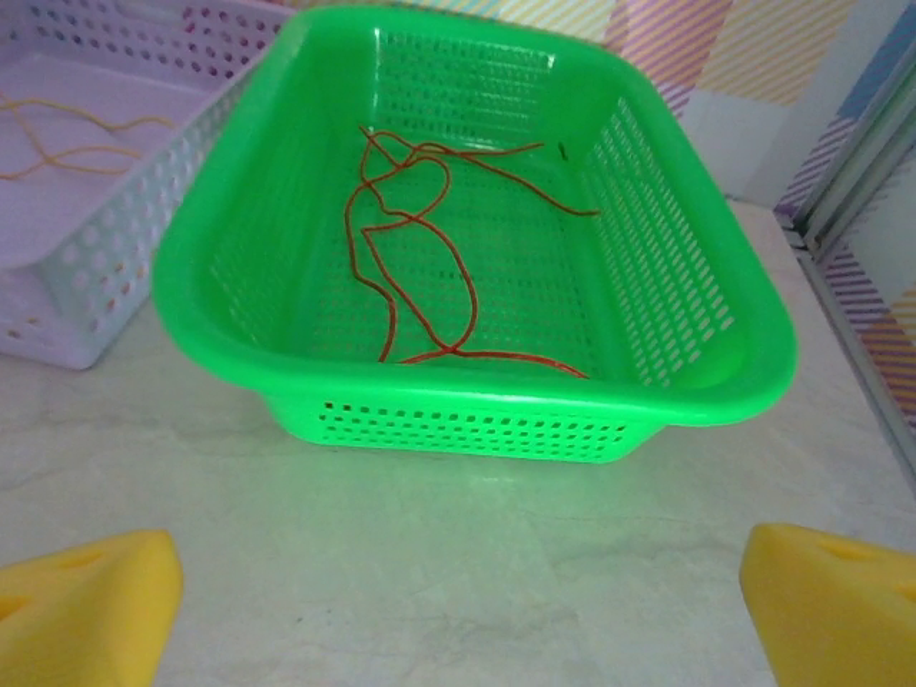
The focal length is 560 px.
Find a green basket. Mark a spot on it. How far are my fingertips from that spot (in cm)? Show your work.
Where the fingertips would meet: pixel (460, 557), depth ≈ 9.3 cm
Green basket: pixel (650, 294), depth ≈ 32.7 cm
Forward = object depth - fingertip depth = 32.7 - 9.3 = 23.4 cm
Right of the fingertips ≈ 11.5 cm
Down from the fingertips ≈ -6.5 cm
Distance = √(forward² + right² + down²) = √(23.4² + 11.5² + (-6.5)²) = 26.9 cm
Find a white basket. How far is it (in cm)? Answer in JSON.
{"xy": [122, 60], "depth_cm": 48.5}
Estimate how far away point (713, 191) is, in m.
0.310
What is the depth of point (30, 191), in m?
0.368
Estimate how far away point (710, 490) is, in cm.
29.6
